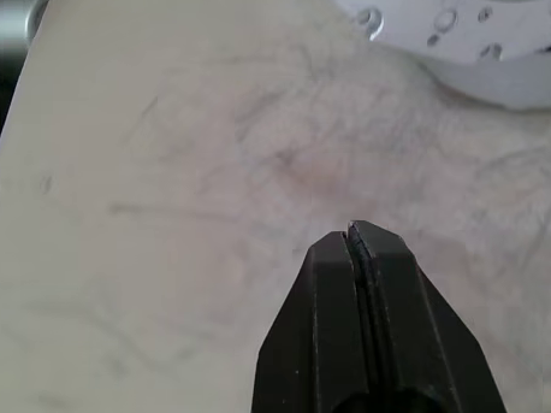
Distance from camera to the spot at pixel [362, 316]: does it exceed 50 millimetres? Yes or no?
Yes.

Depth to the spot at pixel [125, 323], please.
About 145 millimetres.

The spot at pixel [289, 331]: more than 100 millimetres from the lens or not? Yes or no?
No.

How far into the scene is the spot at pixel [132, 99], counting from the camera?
About 174 millimetres.

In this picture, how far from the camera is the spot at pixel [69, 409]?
About 139 millimetres.

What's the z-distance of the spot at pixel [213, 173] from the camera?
About 160 millimetres.

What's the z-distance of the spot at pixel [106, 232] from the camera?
About 157 millimetres.

